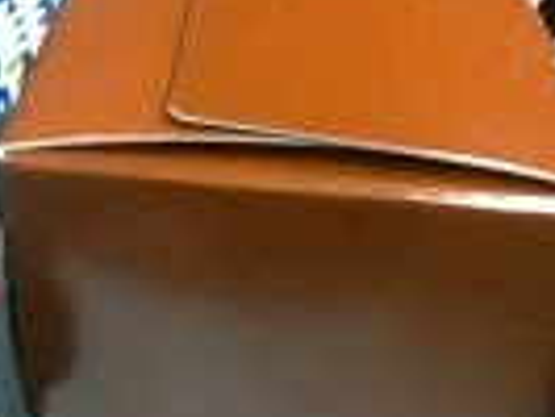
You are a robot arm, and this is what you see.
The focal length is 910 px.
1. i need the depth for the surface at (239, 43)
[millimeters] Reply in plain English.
The estimated depth of the surface at (239, 43) from the camera is 88 mm.
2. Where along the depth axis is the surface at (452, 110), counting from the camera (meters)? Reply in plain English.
The camera is separated from the surface at (452, 110) by 0.084 m.
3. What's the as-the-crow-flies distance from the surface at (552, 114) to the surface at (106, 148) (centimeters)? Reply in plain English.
The 3D distance between the surface at (552, 114) and the surface at (106, 148) comes to 4.2 cm.
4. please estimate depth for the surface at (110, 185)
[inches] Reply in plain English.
In this image, the depth of the surface at (110, 185) is roughly 2.9 in.
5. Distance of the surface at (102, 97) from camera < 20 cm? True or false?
True.
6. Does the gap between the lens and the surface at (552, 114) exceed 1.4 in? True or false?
True.
